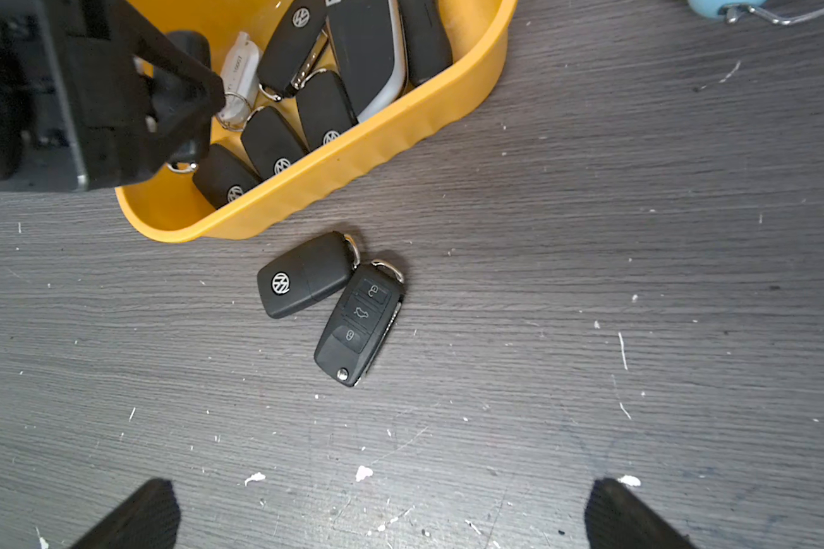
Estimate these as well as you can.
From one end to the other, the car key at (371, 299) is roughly 7.0cm.
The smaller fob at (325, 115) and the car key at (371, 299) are 10.8cm apart.
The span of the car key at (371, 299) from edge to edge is 3.4cm.
